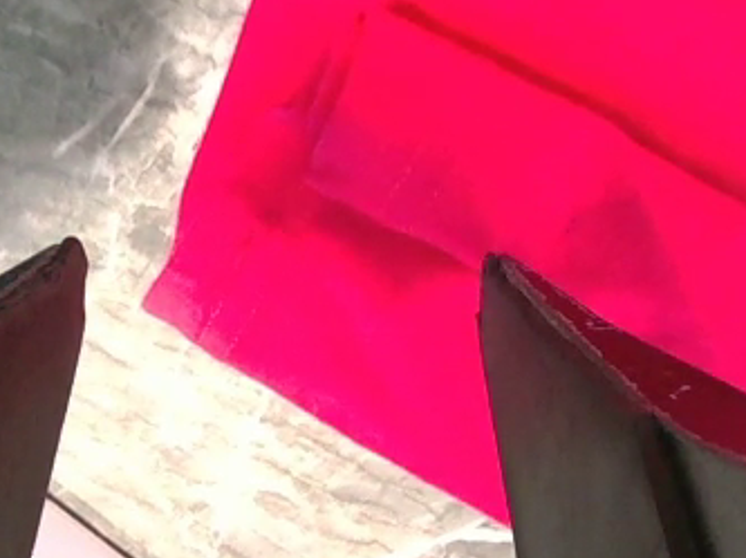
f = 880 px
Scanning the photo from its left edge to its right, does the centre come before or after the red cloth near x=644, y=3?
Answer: Before.
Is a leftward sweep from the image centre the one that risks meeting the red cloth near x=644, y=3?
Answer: No.
